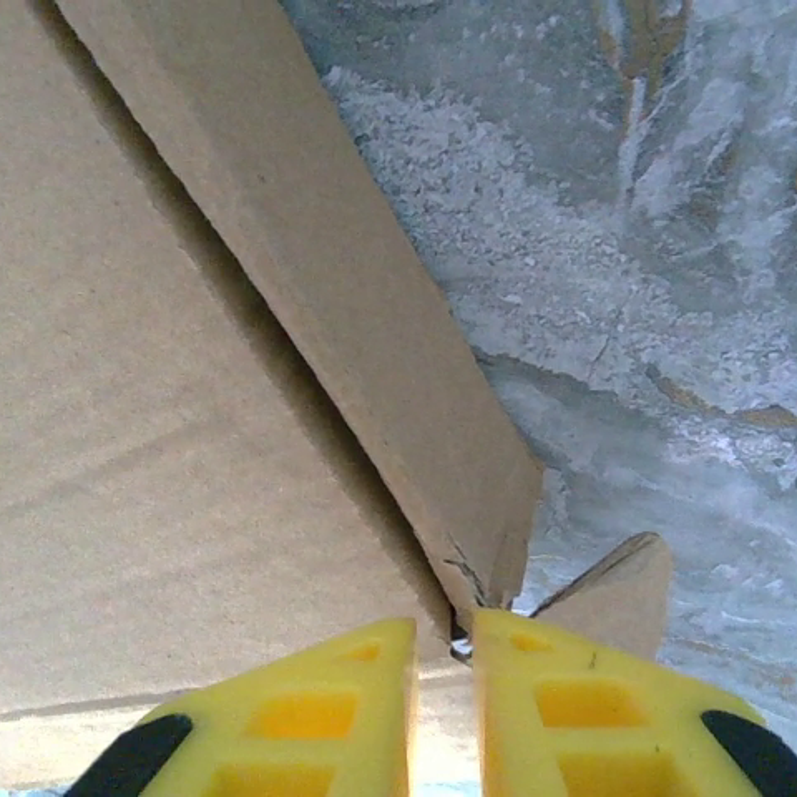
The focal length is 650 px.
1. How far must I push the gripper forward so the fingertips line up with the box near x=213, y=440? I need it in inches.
1.0 inches
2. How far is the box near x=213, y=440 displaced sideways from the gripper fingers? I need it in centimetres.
3.9 centimetres left
